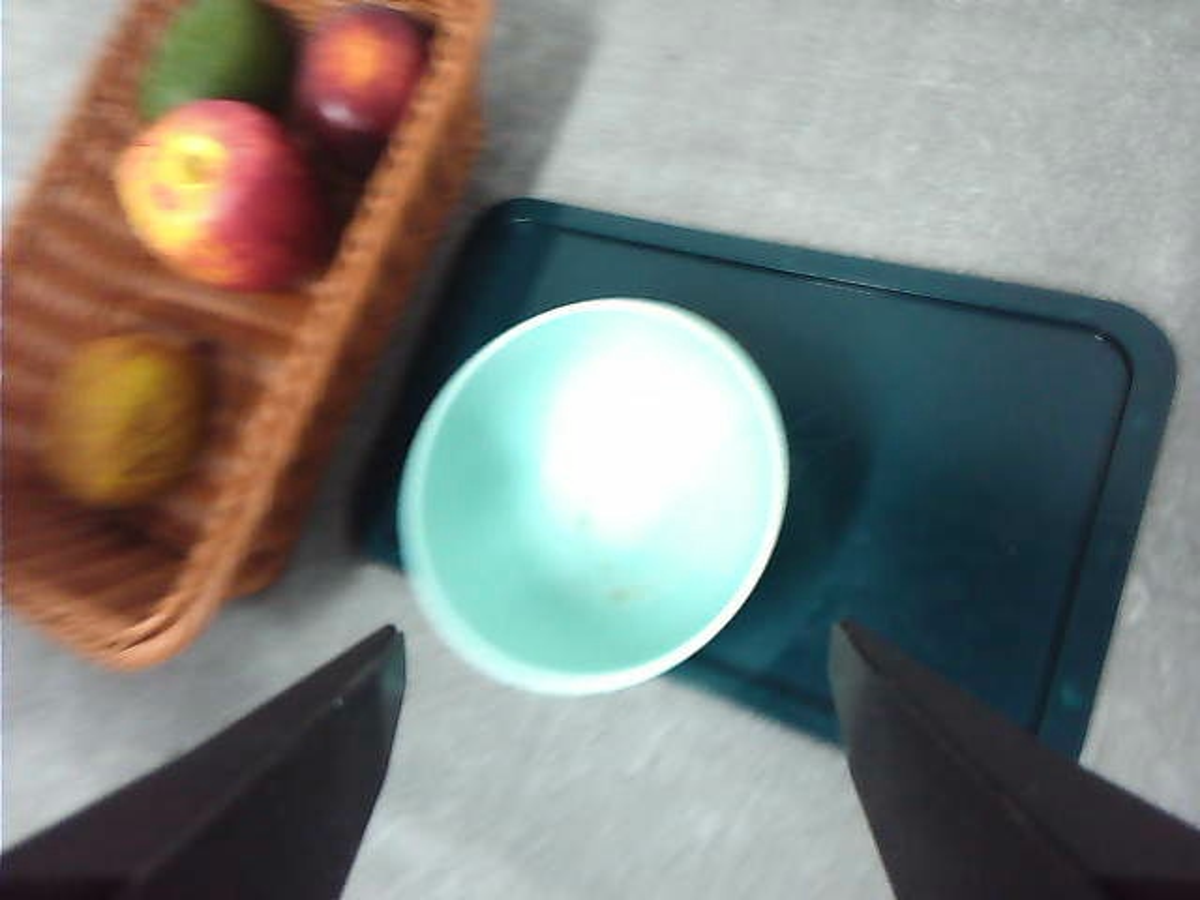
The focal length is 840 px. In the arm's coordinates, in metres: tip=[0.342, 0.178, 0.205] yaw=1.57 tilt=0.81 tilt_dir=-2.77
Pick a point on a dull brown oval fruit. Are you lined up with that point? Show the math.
Dull brown oval fruit: pixel (122, 417)
Where the gripper would land if lowered straight down: (804, 721)
Offset right in the image ≈ -0.238 m
Offset up in the image ≈ 0.110 m
Image right, in the arm's axes = (cos(yaw), sin(yaw)) = (cos(1.57), sin(1.57)) = (0.001, 1.000)
Image up, in the arm's axes = (-sin(yaw), cos(yaw)) = (-1.000, 0.001)
Move = offset right × image right + offset up × image up = -0.238 × (0.001, 1.000) + 0.110 × (-1.000, 0.001) = (-0.110, -0.238) m
Target = tip + move = (0.342, 0.178) + (-0.110, -0.238) = (0.232, -0.060) m
Length of the move = √((-0.110)² + (-0.238)²) = 0.262 m
Lined up (within 0.02 m)? 0.262 ≥ 0.02, so no
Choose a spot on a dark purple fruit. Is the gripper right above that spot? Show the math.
Dark purple fruit: pixel (357, 72)
Where the gripper would land if lowered straight down: (804, 721)
Offset right in the image ≈ -0.136 m
Offset up in the image ≈ 0.231 m
Image right, in the arm's axes = (cos(yaw), sin(yaw)) = (cos(1.57), sin(1.57)) = (0.001, 1.000)
Image up, in the arm's axes = (-sin(yaw), cos(yaw)) = (-1.000, 0.001)
Move = offset right × image right + offset up × image up = -0.136 × (0.001, 1.000) + 0.231 × (-1.000, 0.001) = (-0.231, -0.136) m
Target = tip + move = (0.342, 0.178) + (-0.231, -0.136) = (0.111, 0.042) m
Length of the move = √((-0.231)² + (-0.136)²) = 0.268 m
Lined up (within 0.02 m)? 0.268 ≥ 0.02, so no
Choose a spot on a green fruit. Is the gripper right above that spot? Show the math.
Green fruit: pixel (222, 47)
Where the gripper would land if lowered straight down: (804, 721)
Offset right in the image ≈ -0.204 m
Offset up in the image ≈ 0.263 m
Image right, in the arm's axes = (cos(yaw), sin(yaw)) = (cos(1.57), sin(1.57)) = (0.001, 1.000)
Image up, in the arm's axes = (-sin(yaw), cos(yaw)) = (-1.000, 0.001)
Move = offset right × image right + offset up × image up = -0.204 × (0.001, 1.000) + 0.263 × (-1.000, 0.001) = (-0.263, -0.204) m
Target = tip + move = (0.342, 0.178) + (-0.263, -0.204) = (0.079, -0.026) m
Length of the move = √((-0.263)² + (-0.204)²) = 0.333 m
Lined up (within 0.02 m)? 0.333 ≥ 0.02, so no
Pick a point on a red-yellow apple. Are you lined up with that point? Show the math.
Red-yellow apple: pixel (216, 192)
Where the gripper would land if lowered straight down: (804, 721)
Offset right in the image ≈ -0.190 m
Offset up in the image ≈ 0.186 m
Image right, in the arm's axes = (cos(yaw), sin(yaw)) = (cos(1.57), sin(1.57)) = (0.001, 1.000)
Image up, in the arm's axes = (-sin(yaw), cos(yaw)) = (-1.000, 0.001)
Move = offset right × image right + offset up × image up = -0.190 × (0.001, 1.000) + 0.186 × (-1.000, 0.001) = (-0.186, -0.190) m
Target = tip + move = (0.342, 0.178) + (-0.186, -0.190) = (0.156, -0.012) m
Length of the move = √((-0.186)² + (-0.190)²) = 0.266 m
Lined up (within 0.02 m)? 0.266 ≥ 0.02, so no
